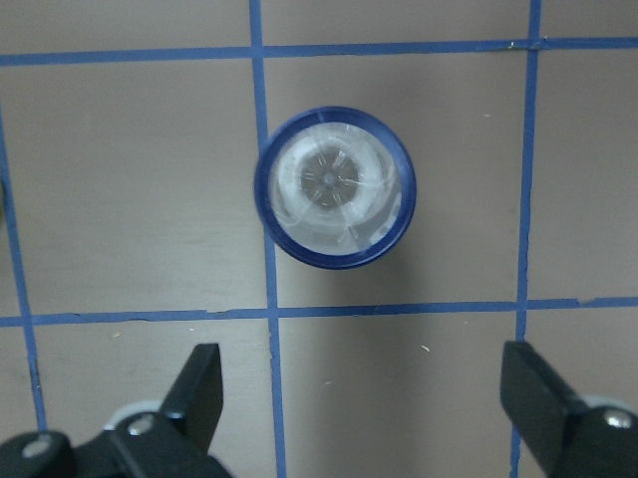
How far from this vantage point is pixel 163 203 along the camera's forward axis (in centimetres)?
43.4

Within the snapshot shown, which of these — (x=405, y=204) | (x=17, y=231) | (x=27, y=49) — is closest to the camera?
(x=405, y=204)

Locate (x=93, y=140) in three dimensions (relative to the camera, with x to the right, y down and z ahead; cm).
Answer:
(-21.3, -8.8, 42.5)

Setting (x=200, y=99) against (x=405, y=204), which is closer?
(x=405, y=204)

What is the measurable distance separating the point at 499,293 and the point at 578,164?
13.9cm

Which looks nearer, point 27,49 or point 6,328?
point 27,49

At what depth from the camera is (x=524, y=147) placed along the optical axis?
42.6 centimetres

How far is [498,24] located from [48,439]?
0.441 meters

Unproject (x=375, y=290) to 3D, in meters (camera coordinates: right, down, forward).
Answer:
(0.046, 0.051, 0.447)

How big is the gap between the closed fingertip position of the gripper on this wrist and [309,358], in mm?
311

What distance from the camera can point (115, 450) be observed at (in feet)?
0.302

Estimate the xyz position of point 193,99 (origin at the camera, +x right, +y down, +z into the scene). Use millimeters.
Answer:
(-120, -125, 419)

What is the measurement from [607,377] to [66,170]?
0.558 meters

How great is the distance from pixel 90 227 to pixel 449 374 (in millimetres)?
373

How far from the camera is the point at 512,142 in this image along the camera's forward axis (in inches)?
16.75

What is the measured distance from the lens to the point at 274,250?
0.441 metres

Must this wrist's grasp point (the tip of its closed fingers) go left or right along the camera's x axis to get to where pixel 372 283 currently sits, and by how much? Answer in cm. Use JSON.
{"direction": "right", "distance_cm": 3.2}

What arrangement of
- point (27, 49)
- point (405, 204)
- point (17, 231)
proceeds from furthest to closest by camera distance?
point (17, 231) > point (27, 49) > point (405, 204)

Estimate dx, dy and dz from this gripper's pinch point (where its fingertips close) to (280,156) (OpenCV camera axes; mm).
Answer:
(-34, -78, 70)

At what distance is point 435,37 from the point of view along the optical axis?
1.348ft

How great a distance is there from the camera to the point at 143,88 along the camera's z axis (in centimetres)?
41.7

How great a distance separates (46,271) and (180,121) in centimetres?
19.4

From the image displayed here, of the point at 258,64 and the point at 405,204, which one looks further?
the point at 258,64

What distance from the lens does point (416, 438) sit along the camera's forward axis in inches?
18.59

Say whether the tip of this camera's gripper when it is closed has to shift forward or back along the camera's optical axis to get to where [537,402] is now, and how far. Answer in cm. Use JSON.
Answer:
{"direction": "back", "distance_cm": 4.1}

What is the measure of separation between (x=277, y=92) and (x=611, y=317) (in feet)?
1.261

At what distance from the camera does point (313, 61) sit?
0.414 meters
